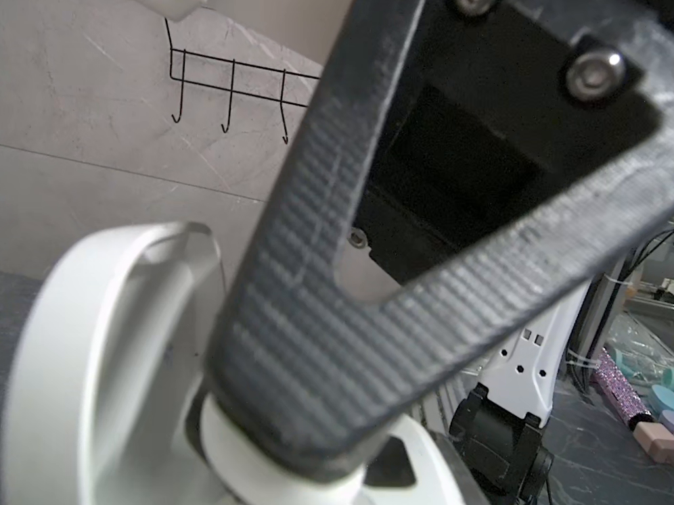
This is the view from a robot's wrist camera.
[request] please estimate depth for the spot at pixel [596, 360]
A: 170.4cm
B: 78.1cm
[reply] B
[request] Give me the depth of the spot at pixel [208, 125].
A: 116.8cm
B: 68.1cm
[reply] B
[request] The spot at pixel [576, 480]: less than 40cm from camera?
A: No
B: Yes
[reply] A
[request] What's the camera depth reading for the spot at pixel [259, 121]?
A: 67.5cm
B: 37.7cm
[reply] A
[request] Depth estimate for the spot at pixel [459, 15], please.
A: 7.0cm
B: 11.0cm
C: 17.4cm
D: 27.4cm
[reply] A
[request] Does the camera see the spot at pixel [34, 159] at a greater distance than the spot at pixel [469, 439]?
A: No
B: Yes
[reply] B
